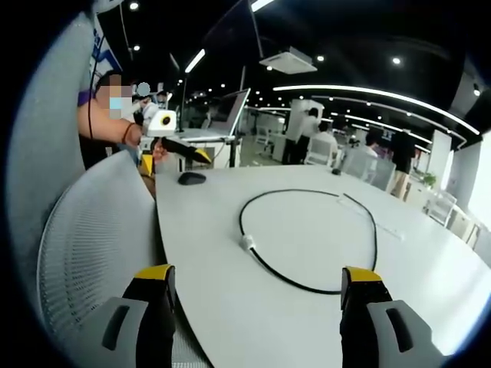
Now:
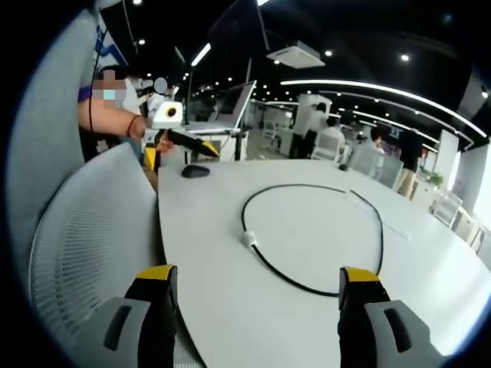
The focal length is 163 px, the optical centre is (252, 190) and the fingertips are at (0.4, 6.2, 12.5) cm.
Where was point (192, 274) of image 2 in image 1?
[193, 278]
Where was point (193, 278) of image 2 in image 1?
[195, 281]
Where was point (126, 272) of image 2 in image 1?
[130, 275]
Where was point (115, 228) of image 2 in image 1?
[118, 233]
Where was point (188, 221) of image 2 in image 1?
[187, 227]
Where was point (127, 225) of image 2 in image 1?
[129, 230]
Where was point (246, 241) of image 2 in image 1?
[244, 244]
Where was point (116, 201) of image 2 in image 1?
[118, 207]
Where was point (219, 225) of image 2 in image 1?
[217, 229]
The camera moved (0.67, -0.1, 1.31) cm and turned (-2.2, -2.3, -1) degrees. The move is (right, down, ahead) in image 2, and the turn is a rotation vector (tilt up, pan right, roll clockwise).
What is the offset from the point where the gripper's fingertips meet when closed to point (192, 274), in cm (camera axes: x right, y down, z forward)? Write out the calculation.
In image 1: (193, 278)
Lens distortion: too large to triangulate
Depth by eye ≈ 20.5 cm
Right of the camera ≈ -8.9 cm
Down from the camera ≈ 12.4 cm
Offset = (right, down, depth) - fingertips = (-8.9, 12.4, 20.5) - (0.4, 6.2, 12.5) = (-9.3, 6.2, 8.0) cm
Would the fingertips close on that exact spot? no
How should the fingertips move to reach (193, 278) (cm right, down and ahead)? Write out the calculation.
In image 1: (195, 281)
Lens distortion: too large to triangulate
Depth by eye ≈ 20.0 cm
Right of the camera ≈ -8.5 cm
Down from the camera ≈ 12.7 cm
Offset = (right, down, depth) - fingertips = (-8.5, 12.7, 20.0) - (0.4, 6.2, 12.5) = (-8.9, 6.5, 7.5) cm
Would the fingertips close on that exact spot? no
